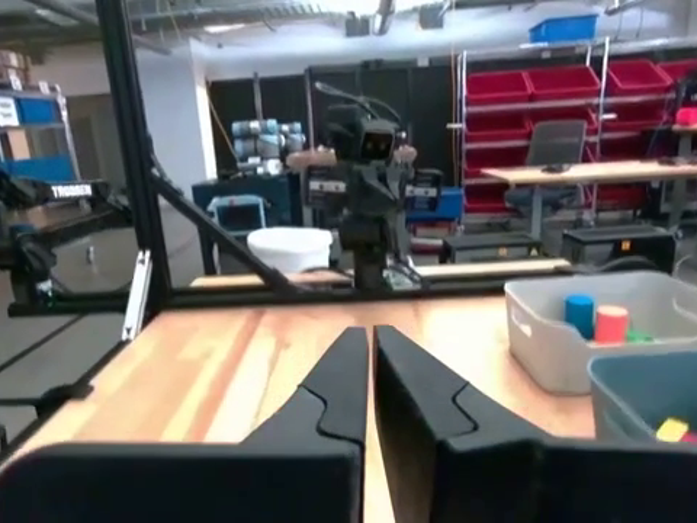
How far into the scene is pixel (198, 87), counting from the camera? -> I'd say 4.46 m.
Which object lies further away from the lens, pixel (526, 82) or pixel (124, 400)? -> It's pixel (526, 82).
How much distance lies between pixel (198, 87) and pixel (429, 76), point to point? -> Estimated: 2.19 m.
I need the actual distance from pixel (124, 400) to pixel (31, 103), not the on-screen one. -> That's roughly 4.00 m.
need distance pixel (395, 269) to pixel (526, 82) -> About 3.78 m, straight-line.
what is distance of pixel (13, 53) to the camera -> Pixel (13, 53) sits about 3.93 m away.
